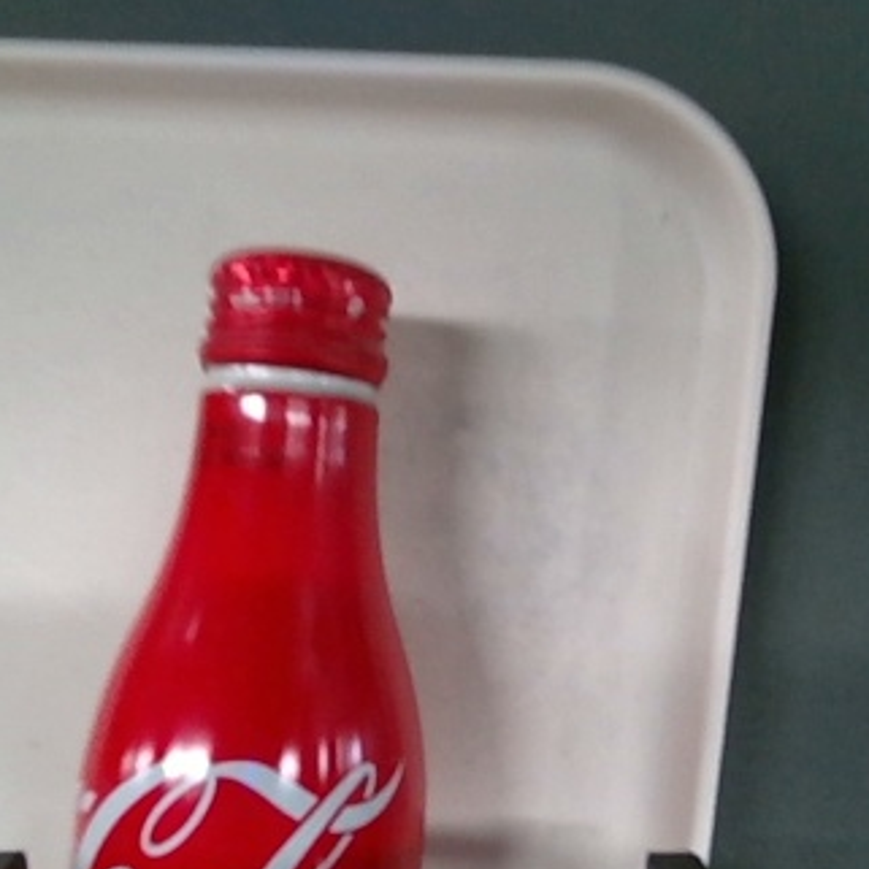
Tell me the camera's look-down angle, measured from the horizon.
80 deg.
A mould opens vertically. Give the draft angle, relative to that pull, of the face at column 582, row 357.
89 deg.
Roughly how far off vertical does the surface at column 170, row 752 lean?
69 deg.
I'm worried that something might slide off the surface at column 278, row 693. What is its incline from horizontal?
29 deg.
